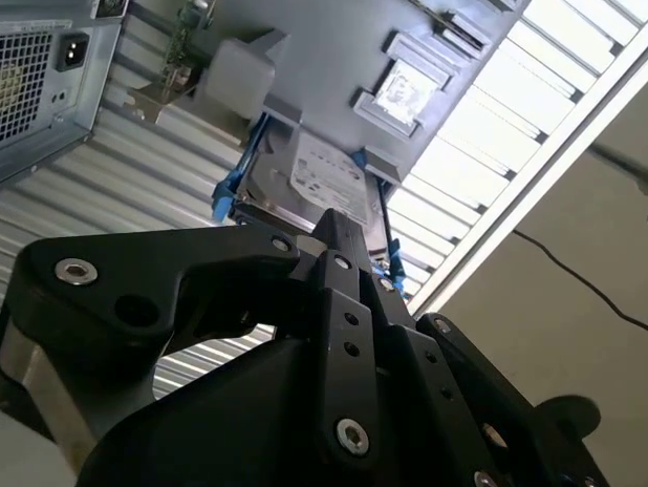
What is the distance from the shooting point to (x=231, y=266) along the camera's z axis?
9.4cm

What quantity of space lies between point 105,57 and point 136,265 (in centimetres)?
31.1

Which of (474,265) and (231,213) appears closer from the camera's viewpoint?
(231,213)

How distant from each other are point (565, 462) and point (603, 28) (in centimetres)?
35.0

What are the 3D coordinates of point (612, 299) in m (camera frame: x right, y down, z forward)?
(1.029, 0.200, 1.460)

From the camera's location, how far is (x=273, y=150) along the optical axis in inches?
10.84

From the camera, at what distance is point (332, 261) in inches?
4.62

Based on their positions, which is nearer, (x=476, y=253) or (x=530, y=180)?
(x=530, y=180)

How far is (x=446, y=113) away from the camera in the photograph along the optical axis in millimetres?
337

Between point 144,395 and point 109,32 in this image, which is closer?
point 144,395

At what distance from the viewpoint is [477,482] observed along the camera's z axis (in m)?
0.063

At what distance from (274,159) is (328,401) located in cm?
21.8

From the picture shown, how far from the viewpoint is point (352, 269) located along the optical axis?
0.120 metres

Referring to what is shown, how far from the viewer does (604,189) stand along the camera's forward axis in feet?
4.068

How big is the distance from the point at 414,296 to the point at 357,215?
206 mm

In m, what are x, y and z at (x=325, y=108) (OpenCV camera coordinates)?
(0.001, -0.109, 0.335)

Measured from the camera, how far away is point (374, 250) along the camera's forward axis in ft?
0.810

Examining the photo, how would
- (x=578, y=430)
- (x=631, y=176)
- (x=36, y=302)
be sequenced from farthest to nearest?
(x=578, y=430)
(x=631, y=176)
(x=36, y=302)

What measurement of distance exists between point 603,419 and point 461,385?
220.8 cm

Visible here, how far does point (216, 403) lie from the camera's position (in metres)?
0.065

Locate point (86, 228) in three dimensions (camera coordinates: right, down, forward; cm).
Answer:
(-23.3, -1.5, 40.4)

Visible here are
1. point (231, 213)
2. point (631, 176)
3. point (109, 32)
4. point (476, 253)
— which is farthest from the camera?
point (631, 176)

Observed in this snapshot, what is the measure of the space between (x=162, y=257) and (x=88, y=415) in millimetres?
32
